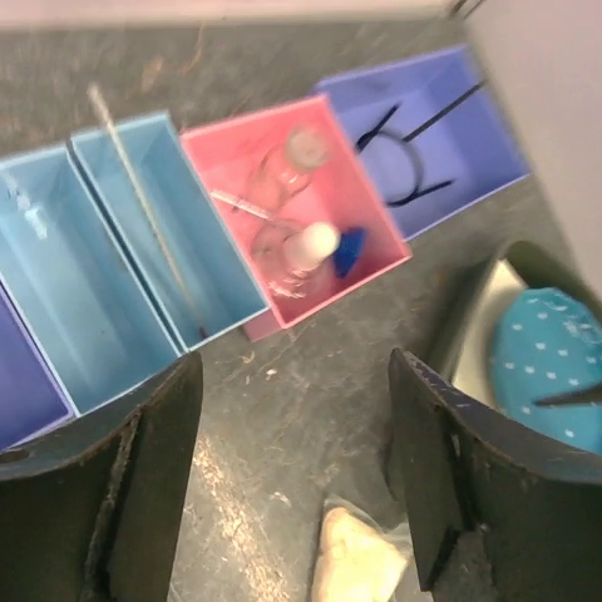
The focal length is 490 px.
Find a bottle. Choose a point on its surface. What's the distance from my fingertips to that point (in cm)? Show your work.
Where the fingertips would meet: at (295, 364), depth ~ 14.9 cm
Bottle: at (284, 174), depth ~ 42.1 cm
Forward = object depth - fingertip depth = 42.1 - 14.9 = 27.2 cm
Right of the fingertips ~ -1.2 cm
Down from the fingertips ~ -12.8 cm
Distance = sqrt(forward**2 + right**2 + down**2) = sqrt(27.2**2 + (-1.2)**2 + (-12.8)**2) = 30.1 cm
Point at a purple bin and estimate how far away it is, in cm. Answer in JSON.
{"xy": [470, 151], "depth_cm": 59.8}
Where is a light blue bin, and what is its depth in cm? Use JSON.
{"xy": [33, 216], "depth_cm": 37.5}
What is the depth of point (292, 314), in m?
0.399
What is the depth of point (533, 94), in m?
0.698
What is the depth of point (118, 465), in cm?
8.0
